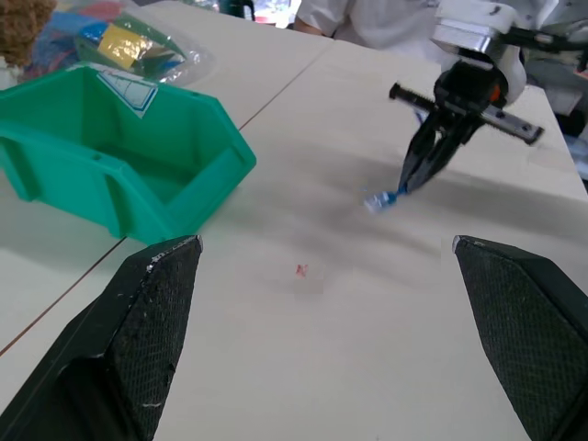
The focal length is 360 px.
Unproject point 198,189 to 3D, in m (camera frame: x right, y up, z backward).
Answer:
(-0.070, 0.024, -0.269)

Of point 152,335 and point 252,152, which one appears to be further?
point 252,152

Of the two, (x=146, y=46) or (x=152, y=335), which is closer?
(x=152, y=335)

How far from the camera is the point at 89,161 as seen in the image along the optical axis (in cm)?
21.7

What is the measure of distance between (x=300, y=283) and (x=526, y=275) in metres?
0.19

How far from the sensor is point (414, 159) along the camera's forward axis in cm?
30.6

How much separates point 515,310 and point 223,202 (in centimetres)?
25.2

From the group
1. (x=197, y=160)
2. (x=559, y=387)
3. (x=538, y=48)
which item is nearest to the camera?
(x=559, y=387)

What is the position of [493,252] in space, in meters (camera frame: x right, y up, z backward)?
(0.046, -0.007, -0.083)

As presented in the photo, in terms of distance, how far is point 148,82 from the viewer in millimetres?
302

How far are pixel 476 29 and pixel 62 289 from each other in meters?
0.32

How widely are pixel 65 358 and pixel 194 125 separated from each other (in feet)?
0.89

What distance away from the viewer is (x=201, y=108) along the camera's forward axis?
290mm

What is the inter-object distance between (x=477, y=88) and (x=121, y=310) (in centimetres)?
28.5

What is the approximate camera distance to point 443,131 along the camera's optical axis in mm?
295

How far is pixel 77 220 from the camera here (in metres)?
0.27

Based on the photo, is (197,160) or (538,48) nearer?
(538,48)

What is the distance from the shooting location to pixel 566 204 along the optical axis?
0.35 meters

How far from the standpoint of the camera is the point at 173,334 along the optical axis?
0.258 feet

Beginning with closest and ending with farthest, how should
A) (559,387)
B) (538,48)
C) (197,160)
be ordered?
1. (559,387)
2. (538,48)
3. (197,160)

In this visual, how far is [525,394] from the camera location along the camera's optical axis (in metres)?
0.07

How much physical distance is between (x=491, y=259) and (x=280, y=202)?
0.775 ft

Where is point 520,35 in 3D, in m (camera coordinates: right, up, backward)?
(0.144, 0.119, -0.228)
